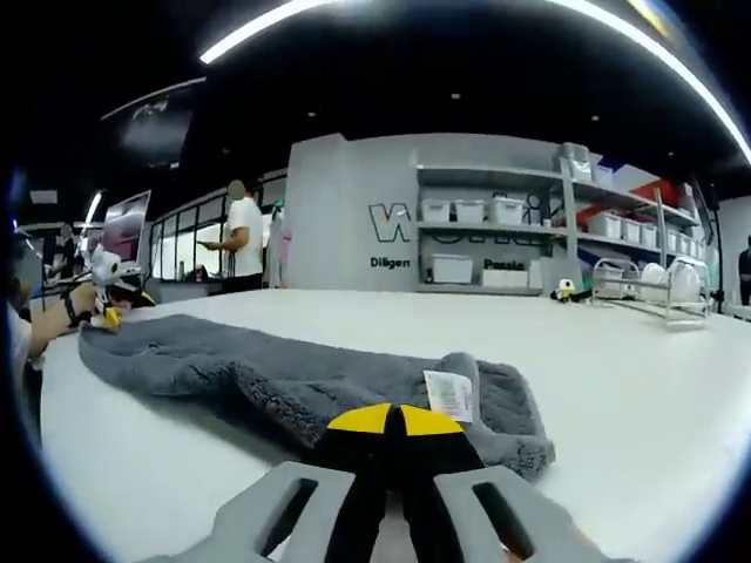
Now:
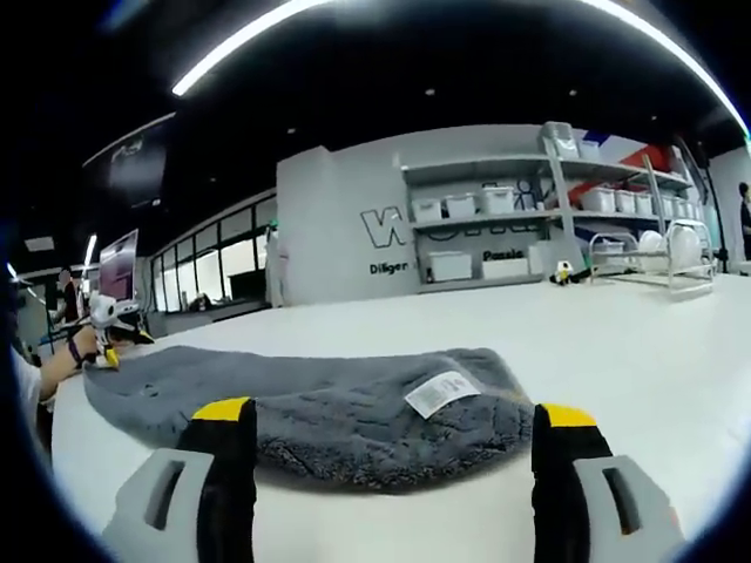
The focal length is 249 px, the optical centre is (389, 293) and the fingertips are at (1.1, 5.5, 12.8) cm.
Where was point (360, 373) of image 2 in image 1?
[373, 369]
